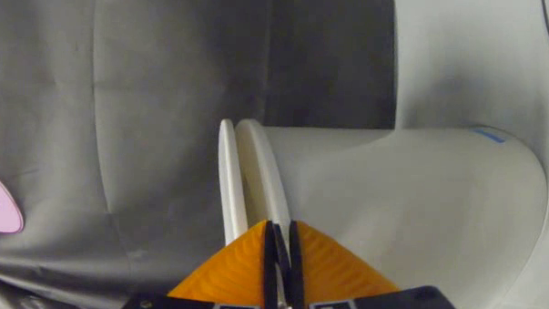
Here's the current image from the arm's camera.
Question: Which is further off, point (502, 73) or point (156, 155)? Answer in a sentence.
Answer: From the camera's viewpoint, the farther of point (502, 73) and point (156, 155) is point (156, 155).

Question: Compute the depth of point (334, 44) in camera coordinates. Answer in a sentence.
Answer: From where the picture was taken, point (334, 44) is about 0.461 metres away.

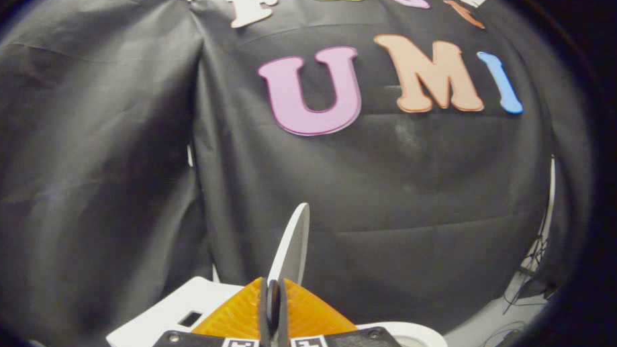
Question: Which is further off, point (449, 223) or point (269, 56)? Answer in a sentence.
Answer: From the camera's viewpoint, the farther of point (449, 223) and point (269, 56) is point (269, 56).

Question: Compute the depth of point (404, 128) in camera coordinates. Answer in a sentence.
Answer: From where the picture was taken, point (404, 128) is about 0.534 metres away.

